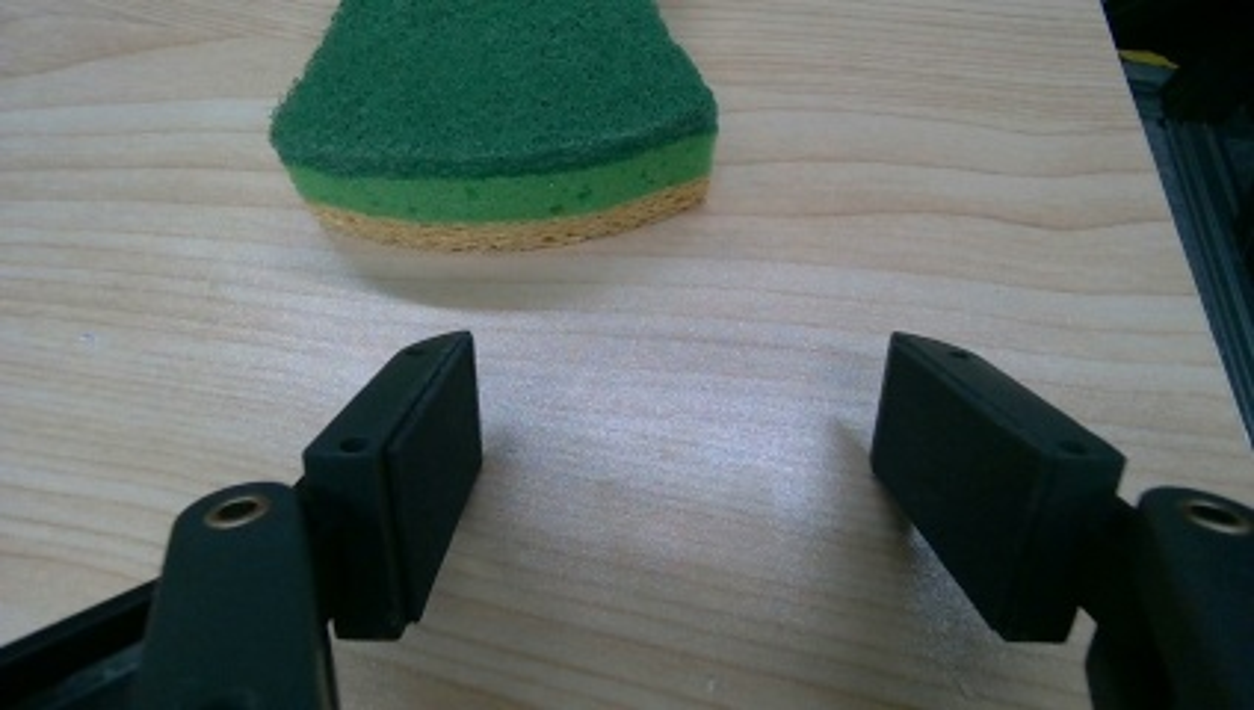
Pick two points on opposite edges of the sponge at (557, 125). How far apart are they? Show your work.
Physical size ≈ 7.7 cm
Opposite edges: (270, 125), (717, 125)
Size in pixels = 717 − 270 = 447 px
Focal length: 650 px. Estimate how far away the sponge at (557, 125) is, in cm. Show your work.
Distance from the camera = focal length × physical size / size in pixels = 650 × 7.7 / 447 = 11.2 cm
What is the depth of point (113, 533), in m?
0.10
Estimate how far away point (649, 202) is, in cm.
12.5
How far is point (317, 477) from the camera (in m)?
0.06
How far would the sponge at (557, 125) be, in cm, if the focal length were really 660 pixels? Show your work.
Distance from the camera = focal length × physical size / size in pixels = 660 × 7.7 / 447 = 11.4 cm
